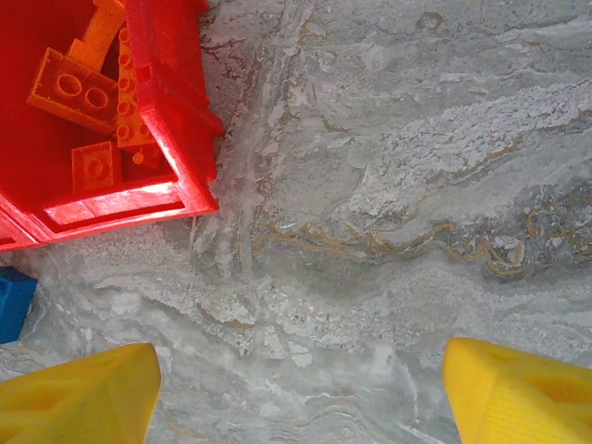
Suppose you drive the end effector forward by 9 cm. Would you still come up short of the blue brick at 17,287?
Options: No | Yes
Yes
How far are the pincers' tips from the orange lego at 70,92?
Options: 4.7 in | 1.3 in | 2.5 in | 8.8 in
8.8 in
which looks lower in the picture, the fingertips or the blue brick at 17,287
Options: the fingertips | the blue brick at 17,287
the fingertips
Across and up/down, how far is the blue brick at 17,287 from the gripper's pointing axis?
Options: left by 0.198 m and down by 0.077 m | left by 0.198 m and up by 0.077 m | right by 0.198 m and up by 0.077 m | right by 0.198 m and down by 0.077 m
left by 0.198 m and down by 0.077 m
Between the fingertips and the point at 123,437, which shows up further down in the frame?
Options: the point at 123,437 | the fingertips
the point at 123,437
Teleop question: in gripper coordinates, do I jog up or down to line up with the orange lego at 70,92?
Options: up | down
up
